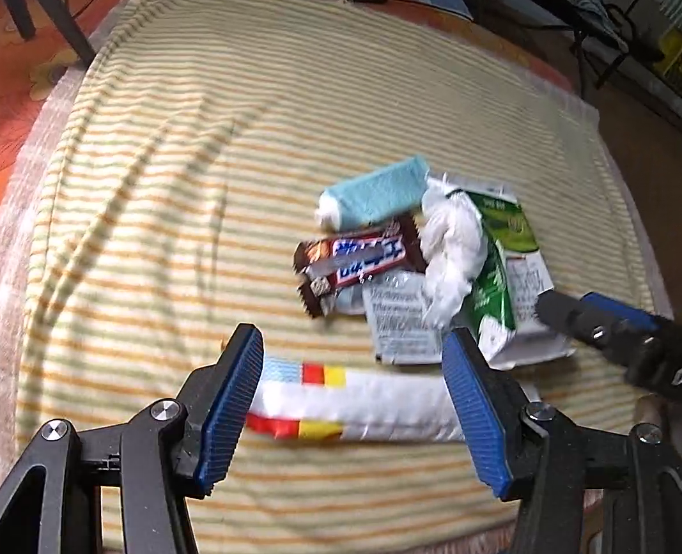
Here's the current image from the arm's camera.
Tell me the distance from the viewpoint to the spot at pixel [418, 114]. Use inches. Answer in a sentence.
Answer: The spot at pixel [418, 114] sits about 12.7 in away.
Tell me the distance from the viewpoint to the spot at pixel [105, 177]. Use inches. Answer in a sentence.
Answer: The spot at pixel [105, 177] sits about 8.2 in away.
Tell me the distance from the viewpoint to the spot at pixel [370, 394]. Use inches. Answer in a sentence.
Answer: The spot at pixel [370, 394] sits about 7.9 in away.
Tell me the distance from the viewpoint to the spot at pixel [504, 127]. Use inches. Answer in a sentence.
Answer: The spot at pixel [504, 127] sits about 14.4 in away.
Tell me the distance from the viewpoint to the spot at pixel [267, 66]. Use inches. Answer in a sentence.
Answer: The spot at pixel [267, 66] sits about 11.4 in away.
